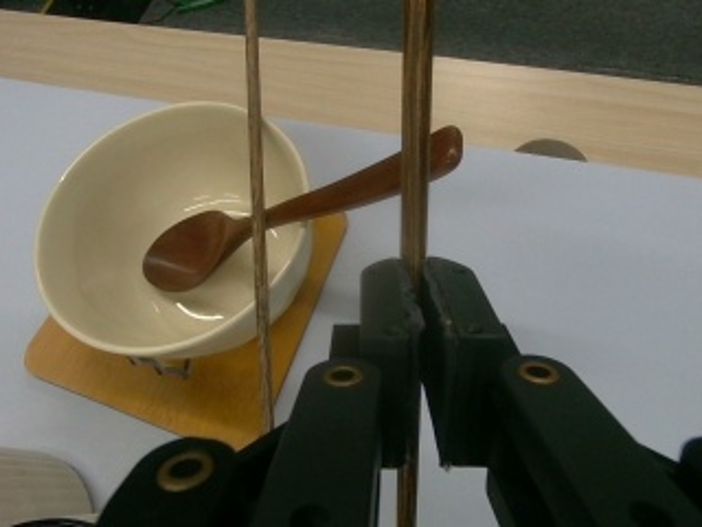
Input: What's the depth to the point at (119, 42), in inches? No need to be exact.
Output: 16 in or so.
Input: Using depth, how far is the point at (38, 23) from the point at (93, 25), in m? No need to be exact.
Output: roughly 0.05 m
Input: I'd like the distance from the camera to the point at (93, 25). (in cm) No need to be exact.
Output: Roughly 41 cm from the viewpoint.
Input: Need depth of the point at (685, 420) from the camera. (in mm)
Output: 203 mm.
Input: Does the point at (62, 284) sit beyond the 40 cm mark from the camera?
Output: No
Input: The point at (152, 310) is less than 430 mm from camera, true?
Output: Yes
